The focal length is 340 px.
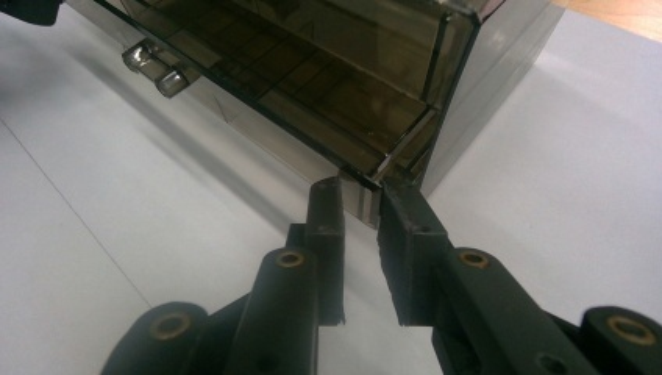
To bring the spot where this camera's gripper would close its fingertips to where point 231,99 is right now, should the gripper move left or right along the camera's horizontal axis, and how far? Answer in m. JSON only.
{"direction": "left", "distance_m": 0.049}

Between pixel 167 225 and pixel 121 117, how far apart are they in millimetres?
84

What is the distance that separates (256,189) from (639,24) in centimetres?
26.4

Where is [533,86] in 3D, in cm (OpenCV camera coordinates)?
(11.7, -5.8, 19.4)

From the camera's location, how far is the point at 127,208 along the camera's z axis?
171 millimetres

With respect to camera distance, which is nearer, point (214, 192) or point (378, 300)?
point (378, 300)

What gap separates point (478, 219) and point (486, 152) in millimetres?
39

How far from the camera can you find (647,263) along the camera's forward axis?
0.14 meters

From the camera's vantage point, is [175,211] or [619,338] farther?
[175,211]

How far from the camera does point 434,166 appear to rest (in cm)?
11.4

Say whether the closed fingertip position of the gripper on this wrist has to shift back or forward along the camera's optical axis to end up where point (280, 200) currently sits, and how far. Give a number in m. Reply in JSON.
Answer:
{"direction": "forward", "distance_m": 0.056}

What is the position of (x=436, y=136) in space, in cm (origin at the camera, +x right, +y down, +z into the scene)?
(2.8, -1.3, 9.1)

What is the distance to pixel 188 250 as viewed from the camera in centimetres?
15.9

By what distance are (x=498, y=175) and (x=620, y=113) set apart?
82 mm

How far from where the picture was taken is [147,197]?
17.4 cm

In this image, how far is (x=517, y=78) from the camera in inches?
7.02

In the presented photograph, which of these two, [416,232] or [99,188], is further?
[99,188]

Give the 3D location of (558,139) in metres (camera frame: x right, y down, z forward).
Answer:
(0.119, -0.025, 0.176)

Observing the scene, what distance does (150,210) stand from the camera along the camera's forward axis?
170 mm

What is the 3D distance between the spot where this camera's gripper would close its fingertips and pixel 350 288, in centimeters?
5.0

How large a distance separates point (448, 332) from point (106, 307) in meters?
0.15

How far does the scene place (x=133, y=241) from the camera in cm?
16.3

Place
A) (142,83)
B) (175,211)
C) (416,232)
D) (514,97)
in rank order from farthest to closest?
(142,83) → (514,97) → (175,211) → (416,232)

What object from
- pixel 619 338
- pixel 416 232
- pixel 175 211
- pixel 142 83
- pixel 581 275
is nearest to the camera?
pixel 619 338

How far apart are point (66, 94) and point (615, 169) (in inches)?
12.44

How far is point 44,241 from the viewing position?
16.5 centimetres

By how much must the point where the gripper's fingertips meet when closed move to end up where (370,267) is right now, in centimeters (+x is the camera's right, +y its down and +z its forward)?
(0.9, 2.9, 3.7)
